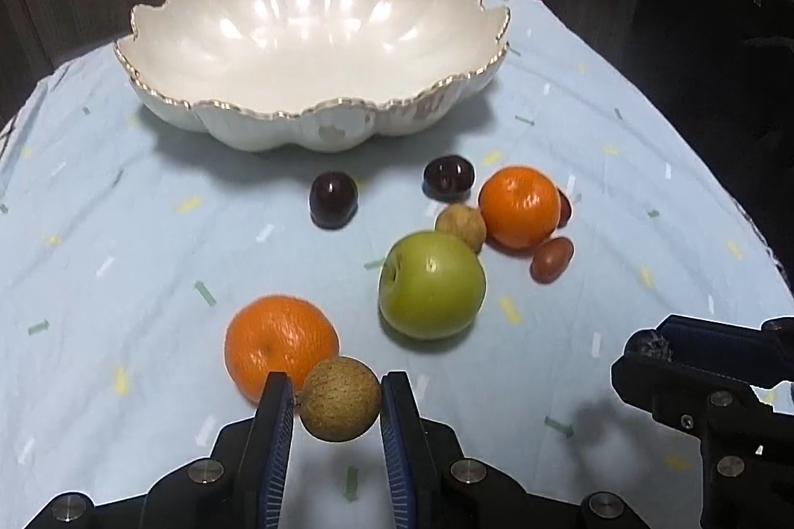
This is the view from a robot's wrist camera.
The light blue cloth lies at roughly 0.253 m from the camera.
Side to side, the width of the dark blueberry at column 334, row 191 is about 0.026 m.
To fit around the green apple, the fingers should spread 0.046 m.
